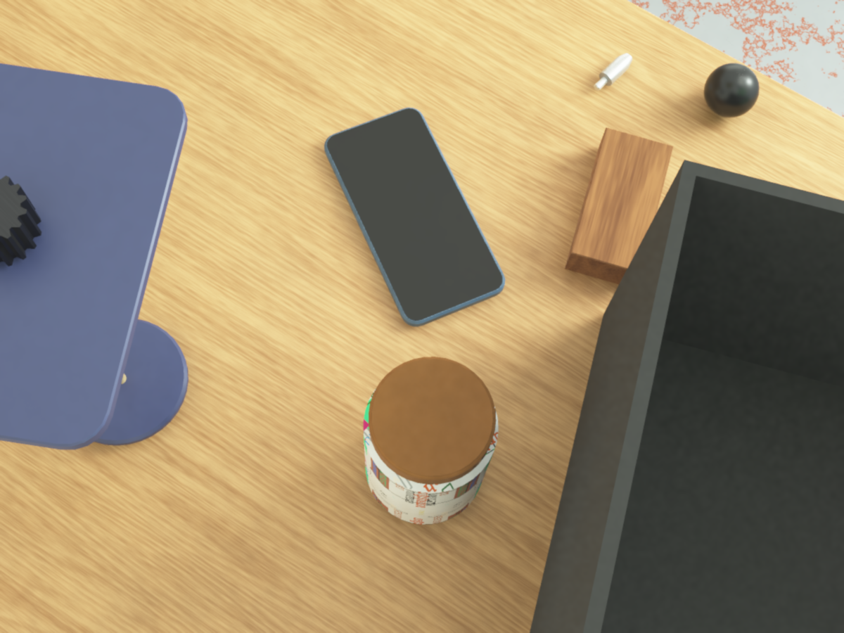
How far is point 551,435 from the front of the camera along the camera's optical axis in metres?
0.73

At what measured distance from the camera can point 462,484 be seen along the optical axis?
0.62 m

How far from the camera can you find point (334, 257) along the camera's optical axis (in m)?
0.78

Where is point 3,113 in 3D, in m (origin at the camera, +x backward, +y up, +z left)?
(-0.552, 0.102, 0.210)

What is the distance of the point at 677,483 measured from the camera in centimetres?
72.3

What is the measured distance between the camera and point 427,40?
2.769ft

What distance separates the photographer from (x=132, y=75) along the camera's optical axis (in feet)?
2.70

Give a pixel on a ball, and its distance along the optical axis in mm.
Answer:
(731, 90), 795 mm

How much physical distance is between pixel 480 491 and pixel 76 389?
0.996ft

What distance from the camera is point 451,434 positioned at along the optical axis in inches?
23.85

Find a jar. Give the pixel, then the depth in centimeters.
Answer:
(428,439), 60.4 centimeters

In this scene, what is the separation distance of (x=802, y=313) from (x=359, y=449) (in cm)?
29.3

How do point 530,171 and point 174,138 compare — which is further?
point 530,171

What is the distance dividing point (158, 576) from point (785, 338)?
1.399 ft

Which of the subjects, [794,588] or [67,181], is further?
[794,588]

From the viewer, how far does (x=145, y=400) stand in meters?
0.72

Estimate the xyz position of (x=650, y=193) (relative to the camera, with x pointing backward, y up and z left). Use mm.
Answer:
(-771, 87, -160)

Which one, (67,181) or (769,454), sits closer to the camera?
(67,181)

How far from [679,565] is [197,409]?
331mm
